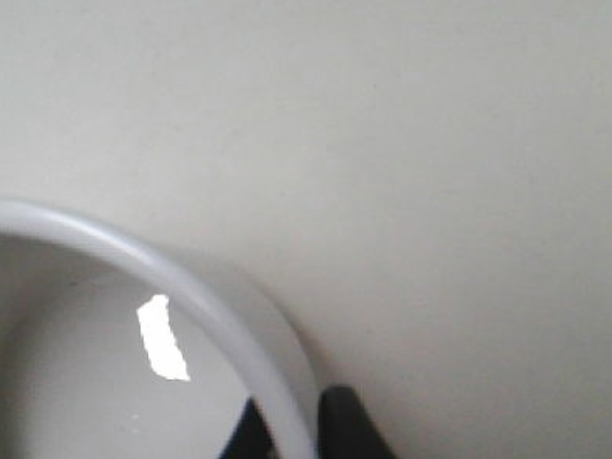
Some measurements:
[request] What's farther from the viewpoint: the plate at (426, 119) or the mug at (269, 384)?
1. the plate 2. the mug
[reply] 1.
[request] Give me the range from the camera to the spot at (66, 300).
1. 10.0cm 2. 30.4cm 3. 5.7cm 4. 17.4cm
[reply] 4.
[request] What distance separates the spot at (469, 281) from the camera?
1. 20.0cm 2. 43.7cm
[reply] 1.
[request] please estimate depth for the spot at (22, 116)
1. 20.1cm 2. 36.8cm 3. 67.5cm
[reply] 1.
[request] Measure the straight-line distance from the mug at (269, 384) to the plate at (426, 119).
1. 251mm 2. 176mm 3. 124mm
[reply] 3.
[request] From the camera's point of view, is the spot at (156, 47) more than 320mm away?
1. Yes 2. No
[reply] 2.
